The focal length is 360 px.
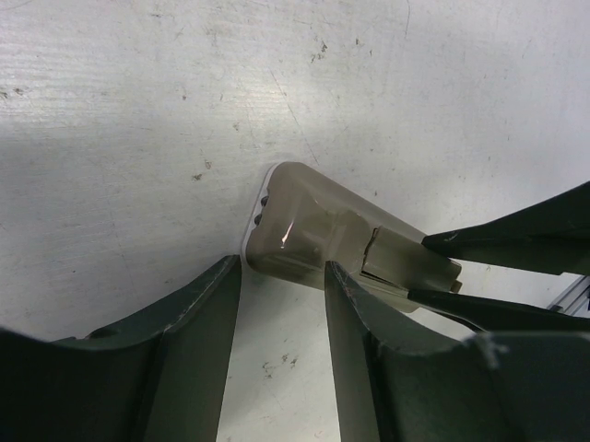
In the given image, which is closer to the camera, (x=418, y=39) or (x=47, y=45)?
(x=47, y=45)

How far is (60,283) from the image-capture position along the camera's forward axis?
11.2 centimetres

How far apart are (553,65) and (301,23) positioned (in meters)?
0.327

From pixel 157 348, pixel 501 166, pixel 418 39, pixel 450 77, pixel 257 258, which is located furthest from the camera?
pixel 501 166

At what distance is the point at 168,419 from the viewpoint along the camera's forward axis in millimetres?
72

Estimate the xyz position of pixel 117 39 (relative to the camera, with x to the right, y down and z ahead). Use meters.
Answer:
(-0.055, -0.058, 0.111)

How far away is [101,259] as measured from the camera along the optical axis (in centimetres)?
11.9

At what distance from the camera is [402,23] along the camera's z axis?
197mm

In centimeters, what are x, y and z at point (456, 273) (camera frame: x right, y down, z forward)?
(8.6, 2.5, 18.9)

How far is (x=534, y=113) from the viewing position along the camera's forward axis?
0.339 metres

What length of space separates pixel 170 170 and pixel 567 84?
446 mm

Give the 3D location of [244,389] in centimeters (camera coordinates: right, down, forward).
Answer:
(-2.2, 7.6, 16.8)

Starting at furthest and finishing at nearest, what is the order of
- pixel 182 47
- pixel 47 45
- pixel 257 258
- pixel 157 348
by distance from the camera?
pixel 257 258 > pixel 182 47 > pixel 47 45 > pixel 157 348

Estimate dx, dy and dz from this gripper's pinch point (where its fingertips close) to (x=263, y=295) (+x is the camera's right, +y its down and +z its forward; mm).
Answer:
(-9, 15, 16)

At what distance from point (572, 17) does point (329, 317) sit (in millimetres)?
429

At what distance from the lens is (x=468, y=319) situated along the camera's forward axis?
14.4 cm

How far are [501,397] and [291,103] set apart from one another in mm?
146

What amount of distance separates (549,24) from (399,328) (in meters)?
0.386

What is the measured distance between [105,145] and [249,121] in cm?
5.5

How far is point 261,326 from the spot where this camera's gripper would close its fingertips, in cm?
3.7

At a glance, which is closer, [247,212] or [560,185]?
[247,212]

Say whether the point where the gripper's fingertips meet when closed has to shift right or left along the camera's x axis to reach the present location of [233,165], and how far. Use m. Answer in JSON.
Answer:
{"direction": "left", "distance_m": 0.019}

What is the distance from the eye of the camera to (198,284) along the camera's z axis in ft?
0.362

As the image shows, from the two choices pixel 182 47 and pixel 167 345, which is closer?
pixel 167 345

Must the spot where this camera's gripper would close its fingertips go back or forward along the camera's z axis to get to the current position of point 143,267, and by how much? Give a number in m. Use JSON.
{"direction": "back", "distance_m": 0.021}

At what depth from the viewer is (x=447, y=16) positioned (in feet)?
0.730

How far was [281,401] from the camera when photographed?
185mm
